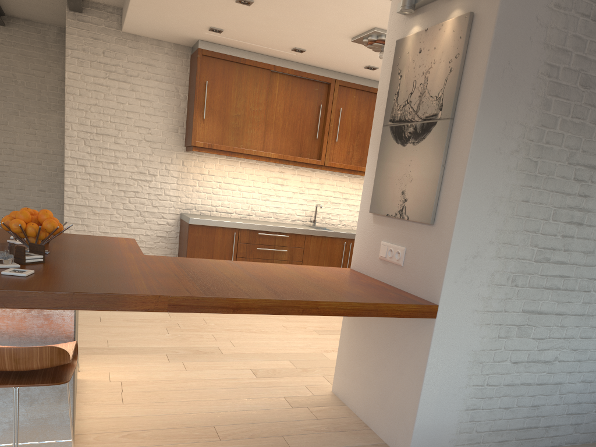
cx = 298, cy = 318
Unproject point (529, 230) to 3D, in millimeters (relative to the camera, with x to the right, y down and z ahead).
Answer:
(1233, -465, 2704)

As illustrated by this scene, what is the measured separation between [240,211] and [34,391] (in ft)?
15.3

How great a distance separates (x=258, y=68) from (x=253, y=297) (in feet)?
14.8

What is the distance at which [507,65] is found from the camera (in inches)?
93.4

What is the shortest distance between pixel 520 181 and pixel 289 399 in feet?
6.40

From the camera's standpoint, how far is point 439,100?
261 centimetres

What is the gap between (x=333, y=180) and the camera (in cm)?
699

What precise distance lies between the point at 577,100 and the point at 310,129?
4096 mm

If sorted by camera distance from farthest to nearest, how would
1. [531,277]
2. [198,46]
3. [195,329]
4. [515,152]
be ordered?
[198,46] > [195,329] > [531,277] > [515,152]

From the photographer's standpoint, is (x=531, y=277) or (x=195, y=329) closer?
(x=531, y=277)

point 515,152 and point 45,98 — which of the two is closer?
point 515,152

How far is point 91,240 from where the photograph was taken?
128 inches

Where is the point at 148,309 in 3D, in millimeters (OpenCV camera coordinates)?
(-613, -36, 2075)

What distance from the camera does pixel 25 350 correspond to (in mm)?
1746

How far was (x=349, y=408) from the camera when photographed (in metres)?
3.47

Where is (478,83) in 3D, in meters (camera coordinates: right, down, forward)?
(0.85, -1.10, 2.39)

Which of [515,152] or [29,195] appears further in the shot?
[29,195]

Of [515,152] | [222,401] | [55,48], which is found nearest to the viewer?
[515,152]

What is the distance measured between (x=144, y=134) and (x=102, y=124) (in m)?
0.46

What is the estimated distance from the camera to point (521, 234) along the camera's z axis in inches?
106

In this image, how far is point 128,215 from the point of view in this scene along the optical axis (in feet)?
20.1

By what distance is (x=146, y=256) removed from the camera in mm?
2917

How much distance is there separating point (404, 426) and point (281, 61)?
4.75m
